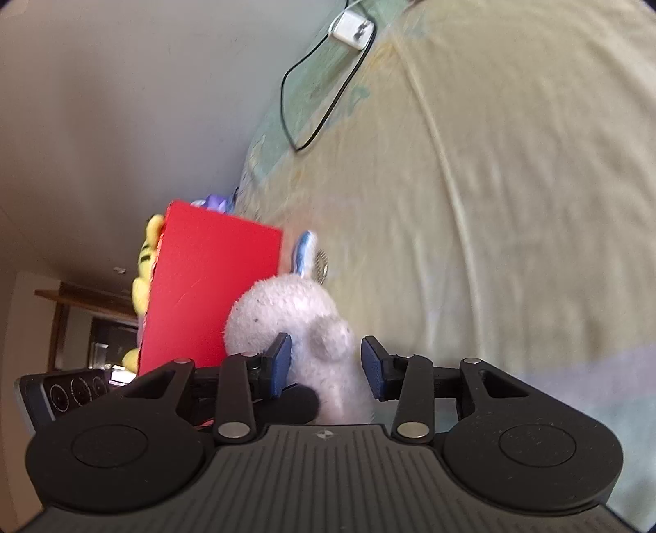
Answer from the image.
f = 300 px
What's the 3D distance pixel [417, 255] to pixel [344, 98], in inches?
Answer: My estimate is 8.3 inches.
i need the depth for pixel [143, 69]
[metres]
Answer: It's 0.488 metres away.
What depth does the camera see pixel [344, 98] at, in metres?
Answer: 0.278 metres.
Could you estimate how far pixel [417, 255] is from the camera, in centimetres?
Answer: 15.0 centimetres or so.
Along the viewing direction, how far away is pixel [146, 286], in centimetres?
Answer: It's about 25.3 centimetres away.
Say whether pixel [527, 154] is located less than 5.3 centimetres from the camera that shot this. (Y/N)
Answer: N
